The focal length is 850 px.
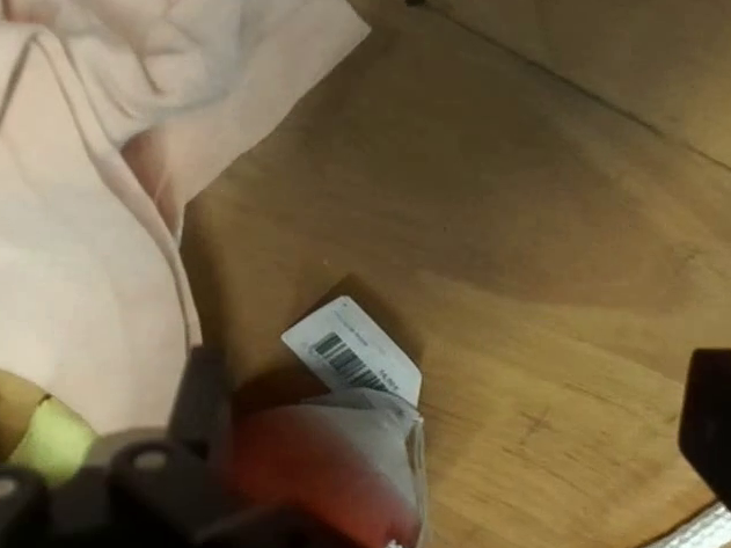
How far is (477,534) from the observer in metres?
0.340

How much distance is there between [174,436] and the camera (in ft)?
0.401

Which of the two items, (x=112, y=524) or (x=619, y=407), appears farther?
(x=619, y=407)

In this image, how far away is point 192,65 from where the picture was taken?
7.61 inches

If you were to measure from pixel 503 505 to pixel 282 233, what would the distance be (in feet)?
0.467

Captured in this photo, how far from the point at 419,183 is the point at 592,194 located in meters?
0.060

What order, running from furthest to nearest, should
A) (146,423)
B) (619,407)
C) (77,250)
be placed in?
1. (619,407)
2. (146,423)
3. (77,250)

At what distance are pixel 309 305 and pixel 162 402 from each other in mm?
60

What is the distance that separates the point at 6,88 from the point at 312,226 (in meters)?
0.121

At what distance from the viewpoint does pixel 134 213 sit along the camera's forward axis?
0.741 ft

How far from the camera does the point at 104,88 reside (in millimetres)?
194

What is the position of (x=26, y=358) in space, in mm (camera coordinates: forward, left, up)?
(266, 109, -27)

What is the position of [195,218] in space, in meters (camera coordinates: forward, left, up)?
(0.275, 0.056, 0.018)

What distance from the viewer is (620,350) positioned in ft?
1.048

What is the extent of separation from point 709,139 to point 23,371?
0.240m

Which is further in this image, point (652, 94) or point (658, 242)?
point (658, 242)

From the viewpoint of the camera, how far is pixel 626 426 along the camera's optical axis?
1.089 ft

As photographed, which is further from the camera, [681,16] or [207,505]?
[681,16]

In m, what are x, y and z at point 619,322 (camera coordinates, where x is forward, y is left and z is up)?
(0.315, -0.091, -0.017)

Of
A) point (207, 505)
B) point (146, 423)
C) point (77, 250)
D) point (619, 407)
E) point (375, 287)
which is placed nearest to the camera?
point (207, 505)

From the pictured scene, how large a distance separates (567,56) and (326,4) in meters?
0.081

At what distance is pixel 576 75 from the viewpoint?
0.279 meters

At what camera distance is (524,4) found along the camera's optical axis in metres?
0.268
